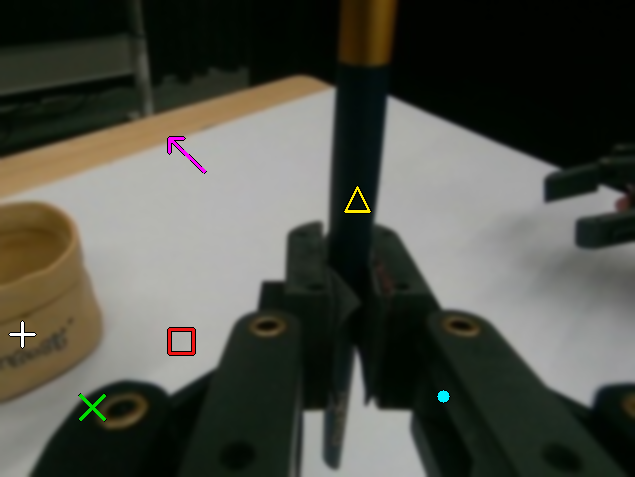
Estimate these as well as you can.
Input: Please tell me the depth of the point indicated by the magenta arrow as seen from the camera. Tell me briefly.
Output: The depth is 48.7 centimetres.
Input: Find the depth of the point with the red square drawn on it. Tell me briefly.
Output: It's 26.3 centimetres away.
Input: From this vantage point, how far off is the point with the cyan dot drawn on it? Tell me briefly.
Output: The depth is 6.6 centimetres.
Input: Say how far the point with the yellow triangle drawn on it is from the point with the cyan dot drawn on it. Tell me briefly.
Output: Close to 3.9 centimetres.
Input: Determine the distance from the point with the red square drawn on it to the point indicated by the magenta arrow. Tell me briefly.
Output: Estimated: 30.0 centimetres.
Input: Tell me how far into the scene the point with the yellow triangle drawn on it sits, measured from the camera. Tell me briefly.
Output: It's 8.6 centimetres away.
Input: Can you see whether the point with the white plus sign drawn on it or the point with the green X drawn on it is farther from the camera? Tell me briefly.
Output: The point with the white plus sign drawn on it, by depth.
